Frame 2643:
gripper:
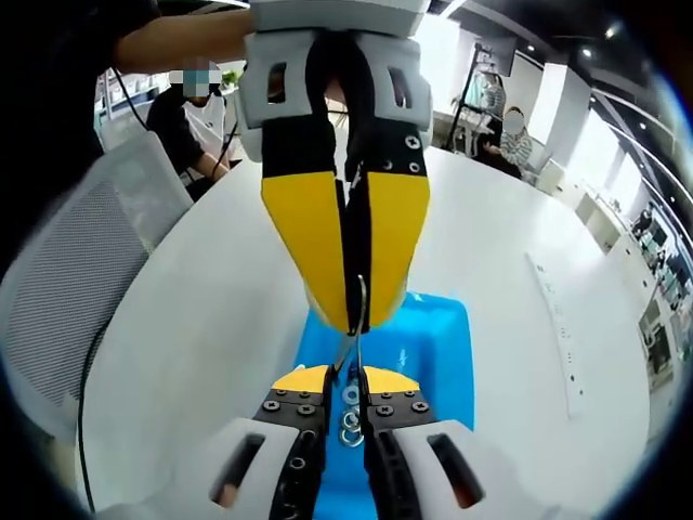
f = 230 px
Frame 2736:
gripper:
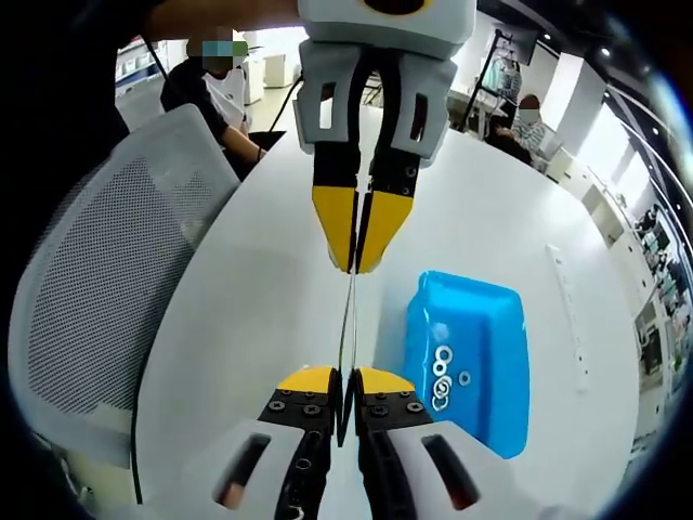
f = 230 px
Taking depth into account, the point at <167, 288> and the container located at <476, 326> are 373mm apart.
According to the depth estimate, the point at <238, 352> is 181mm from the camera.
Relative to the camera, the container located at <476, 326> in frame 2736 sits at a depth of 221mm.
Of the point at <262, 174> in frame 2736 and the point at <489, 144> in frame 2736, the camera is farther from the point at <489, 144> in frame 2736.
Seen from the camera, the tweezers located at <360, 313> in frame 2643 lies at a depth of 68mm.
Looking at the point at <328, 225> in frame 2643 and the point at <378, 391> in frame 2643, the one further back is the point at <378, 391> in frame 2643.
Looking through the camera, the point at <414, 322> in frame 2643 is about 190mm away.
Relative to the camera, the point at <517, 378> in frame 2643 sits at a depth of 173mm.
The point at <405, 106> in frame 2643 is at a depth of 69mm.
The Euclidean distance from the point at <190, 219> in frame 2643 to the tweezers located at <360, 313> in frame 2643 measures 331mm.
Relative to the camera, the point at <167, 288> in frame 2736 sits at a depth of 220mm.
